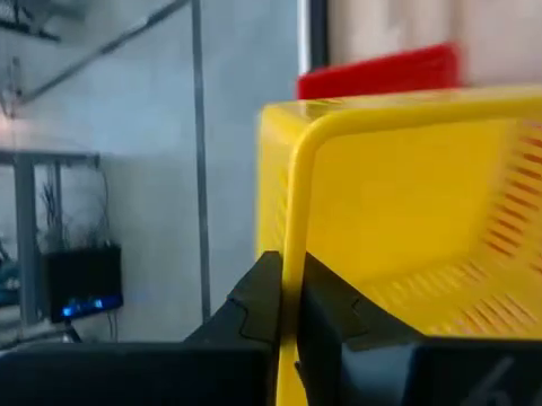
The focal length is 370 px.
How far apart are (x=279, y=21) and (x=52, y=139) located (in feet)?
9.918

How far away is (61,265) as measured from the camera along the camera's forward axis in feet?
8.230

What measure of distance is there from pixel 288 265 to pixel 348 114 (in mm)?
36

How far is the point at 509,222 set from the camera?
189 millimetres

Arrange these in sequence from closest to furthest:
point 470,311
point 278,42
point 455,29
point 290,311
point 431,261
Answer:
point 290,311
point 470,311
point 431,261
point 455,29
point 278,42

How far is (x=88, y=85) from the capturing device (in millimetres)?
3022

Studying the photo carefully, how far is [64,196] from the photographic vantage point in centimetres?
295.6

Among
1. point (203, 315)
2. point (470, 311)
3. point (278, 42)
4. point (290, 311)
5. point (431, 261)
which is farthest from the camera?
point (203, 315)

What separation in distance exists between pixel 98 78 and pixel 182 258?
174.7cm

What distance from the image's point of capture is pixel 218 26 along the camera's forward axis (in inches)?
75.29

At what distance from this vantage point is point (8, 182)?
293.0cm

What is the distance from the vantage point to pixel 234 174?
6.180 feet

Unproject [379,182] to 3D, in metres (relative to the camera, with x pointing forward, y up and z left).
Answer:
(0.177, 0.010, -0.052)

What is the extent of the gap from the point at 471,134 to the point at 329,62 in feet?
0.962

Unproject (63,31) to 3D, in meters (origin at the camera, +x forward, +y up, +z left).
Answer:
(3.306, 1.607, 1.934)

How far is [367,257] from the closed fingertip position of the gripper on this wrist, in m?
0.088

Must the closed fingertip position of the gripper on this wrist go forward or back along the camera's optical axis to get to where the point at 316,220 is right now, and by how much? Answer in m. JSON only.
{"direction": "forward", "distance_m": 0.062}

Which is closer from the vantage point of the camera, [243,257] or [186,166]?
[243,257]

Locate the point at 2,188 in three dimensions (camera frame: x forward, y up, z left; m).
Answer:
(2.912, 0.118, 2.230)

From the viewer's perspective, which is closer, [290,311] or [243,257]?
[290,311]

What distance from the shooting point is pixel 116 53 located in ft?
8.795

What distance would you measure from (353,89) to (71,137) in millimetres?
3569

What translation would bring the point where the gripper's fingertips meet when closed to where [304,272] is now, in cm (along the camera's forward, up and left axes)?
(-2.1, 0.3, -0.3)

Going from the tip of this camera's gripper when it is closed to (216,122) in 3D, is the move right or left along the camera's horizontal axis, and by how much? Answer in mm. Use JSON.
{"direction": "left", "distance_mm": 301}

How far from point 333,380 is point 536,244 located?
0.167m

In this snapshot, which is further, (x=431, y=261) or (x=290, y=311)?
(x=431, y=261)

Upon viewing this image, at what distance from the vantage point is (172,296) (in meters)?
2.296
